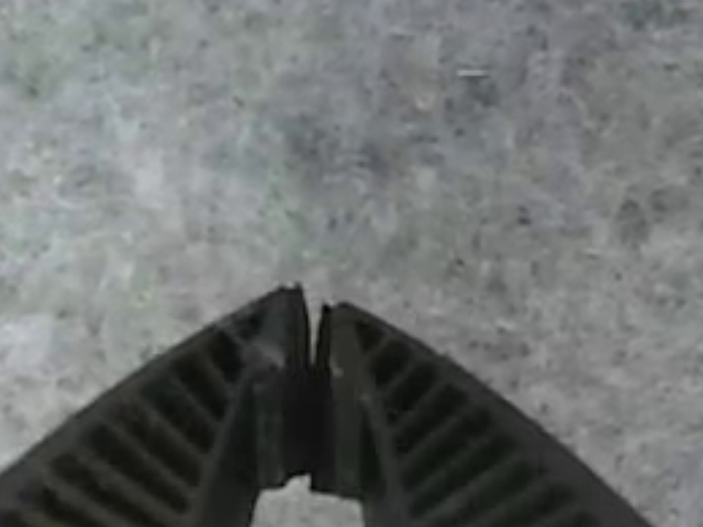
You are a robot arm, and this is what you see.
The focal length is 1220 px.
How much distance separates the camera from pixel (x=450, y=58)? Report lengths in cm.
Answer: Approximately 13.3 centimetres.
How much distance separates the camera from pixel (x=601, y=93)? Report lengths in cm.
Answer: Approximately 13.5 centimetres.
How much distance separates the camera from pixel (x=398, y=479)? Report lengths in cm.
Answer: Approximately 10.3 centimetres.
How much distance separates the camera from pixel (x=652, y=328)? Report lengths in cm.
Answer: Approximately 14.3 centimetres.
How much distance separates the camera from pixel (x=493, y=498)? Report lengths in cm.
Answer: Approximately 10.0 centimetres.
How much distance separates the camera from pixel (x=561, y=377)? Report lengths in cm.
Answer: Approximately 14.4 centimetres.
